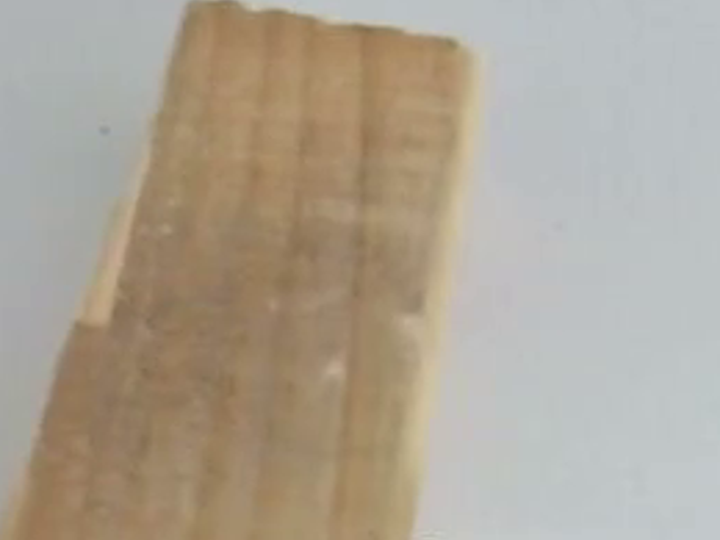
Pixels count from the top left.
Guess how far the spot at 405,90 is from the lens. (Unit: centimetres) 11.3 centimetres.
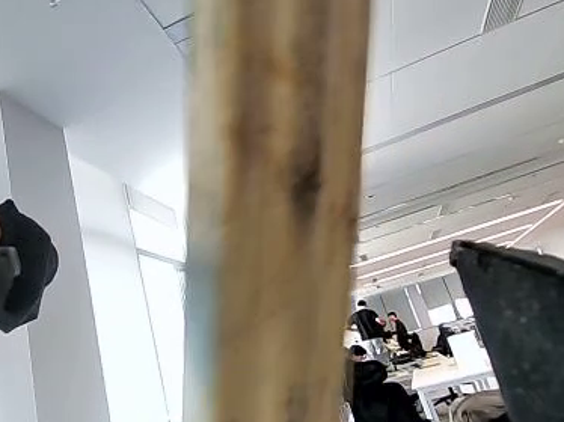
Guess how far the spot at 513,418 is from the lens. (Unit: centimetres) 8.3 centimetres.
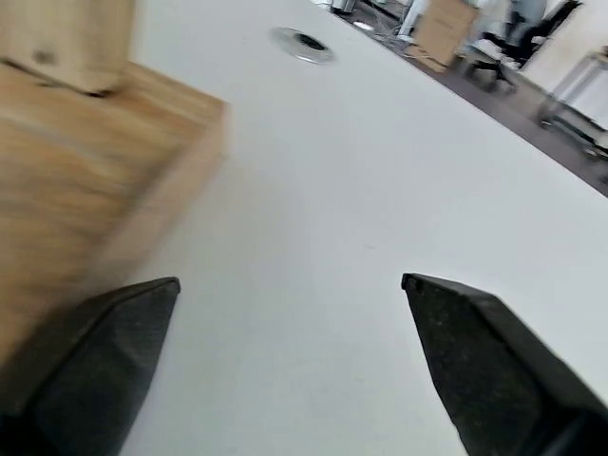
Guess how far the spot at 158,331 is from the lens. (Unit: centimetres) 8.6 centimetres.
